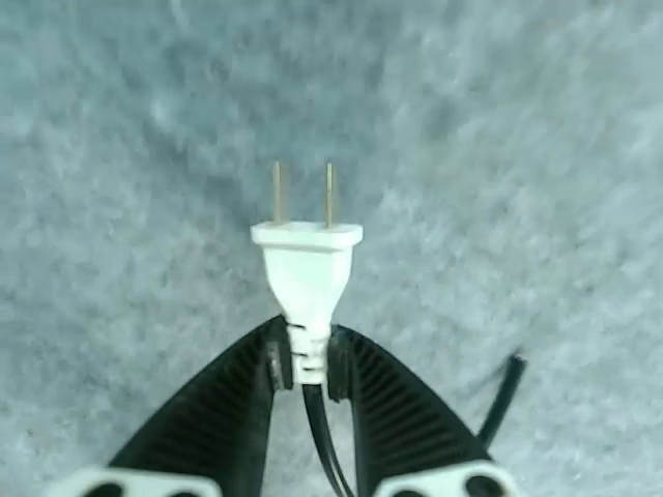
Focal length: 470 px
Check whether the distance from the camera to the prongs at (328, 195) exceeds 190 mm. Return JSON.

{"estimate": false}

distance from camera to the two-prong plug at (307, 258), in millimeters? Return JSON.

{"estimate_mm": 107}

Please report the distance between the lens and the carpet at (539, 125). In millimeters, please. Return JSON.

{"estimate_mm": 126}

